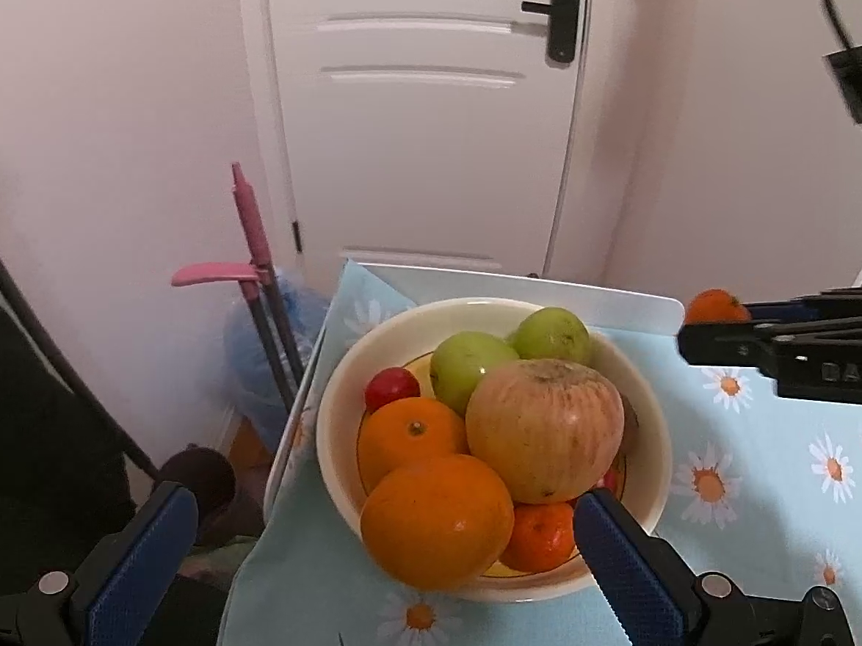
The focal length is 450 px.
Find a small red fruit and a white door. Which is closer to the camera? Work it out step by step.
Small red fruit: at (391, 389), depth ~ 25.2 cm
White door: at (428, 94), depth ~ 96.1 cm
Comparison: 25.2 < 96.1
Closer: small red fruit
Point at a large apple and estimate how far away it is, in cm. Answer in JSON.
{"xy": [545, 428], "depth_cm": 16.6}
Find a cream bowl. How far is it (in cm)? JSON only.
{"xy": [643, 393], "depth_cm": 24.4}
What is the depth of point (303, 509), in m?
0.221
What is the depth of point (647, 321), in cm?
31.2
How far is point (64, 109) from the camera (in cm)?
44.3
